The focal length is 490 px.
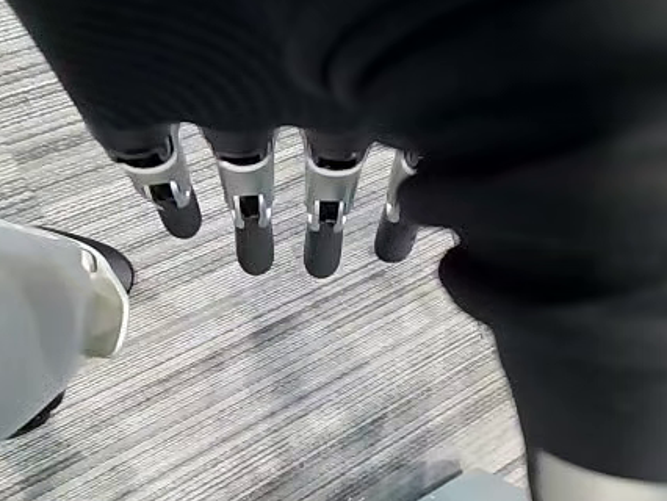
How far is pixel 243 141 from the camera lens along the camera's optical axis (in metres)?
0.118

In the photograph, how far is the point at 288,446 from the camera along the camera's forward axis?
1.825ft

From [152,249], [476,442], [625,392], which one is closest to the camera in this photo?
[625,392]

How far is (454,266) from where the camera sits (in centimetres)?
8.0

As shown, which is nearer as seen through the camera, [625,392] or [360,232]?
[625,392]

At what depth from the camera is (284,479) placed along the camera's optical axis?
1.821ft

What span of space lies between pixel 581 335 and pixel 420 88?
0.038 meters

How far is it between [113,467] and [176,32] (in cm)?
53.2

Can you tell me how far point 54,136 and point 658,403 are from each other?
55.5 centimetres

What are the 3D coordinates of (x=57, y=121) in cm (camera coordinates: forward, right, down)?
(50.0, -27.6, -12.7)

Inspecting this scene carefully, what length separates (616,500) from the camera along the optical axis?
7.7 centimetres

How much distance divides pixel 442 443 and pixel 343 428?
0.496 feet

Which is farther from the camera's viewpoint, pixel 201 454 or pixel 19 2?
pixel 201 454

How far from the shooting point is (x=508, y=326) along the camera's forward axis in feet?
0.239

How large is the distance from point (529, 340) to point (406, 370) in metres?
0.564

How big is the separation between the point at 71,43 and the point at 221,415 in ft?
1.665

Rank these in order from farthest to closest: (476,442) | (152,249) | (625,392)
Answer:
(476,442)
(152,249)
(625,392)

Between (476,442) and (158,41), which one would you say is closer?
(158,41)

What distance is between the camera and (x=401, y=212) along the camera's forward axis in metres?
0.087

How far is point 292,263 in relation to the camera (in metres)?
0.557

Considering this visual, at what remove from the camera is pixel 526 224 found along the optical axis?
0.213ft

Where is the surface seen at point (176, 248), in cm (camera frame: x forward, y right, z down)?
(51.0, -16.5, -0.2)

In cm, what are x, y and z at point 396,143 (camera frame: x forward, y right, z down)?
(7.9, 0.9, -1.6)
